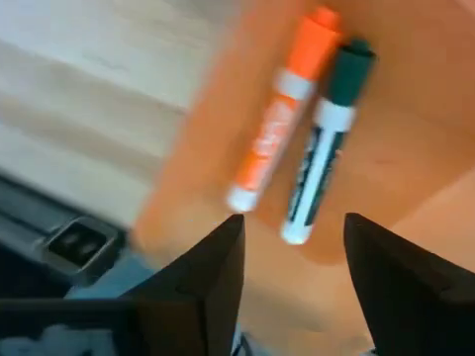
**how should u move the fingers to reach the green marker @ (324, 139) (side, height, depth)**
16 mm right, 18 mm up and 56 mm forward, gripper frame.

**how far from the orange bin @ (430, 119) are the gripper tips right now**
Around 90 mm to the orange bin @ (430, 119).

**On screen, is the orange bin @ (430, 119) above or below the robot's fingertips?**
In the 2D image, the orange bin @ (430, 119) is above the robot's fingertips.

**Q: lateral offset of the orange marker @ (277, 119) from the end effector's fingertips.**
Roughly 7 mm left.

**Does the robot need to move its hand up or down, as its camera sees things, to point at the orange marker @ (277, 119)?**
Up in the wrist-cam view.

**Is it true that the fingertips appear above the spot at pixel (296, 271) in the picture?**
Yes.

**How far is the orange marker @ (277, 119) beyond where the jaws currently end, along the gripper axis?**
It's 63 mm.

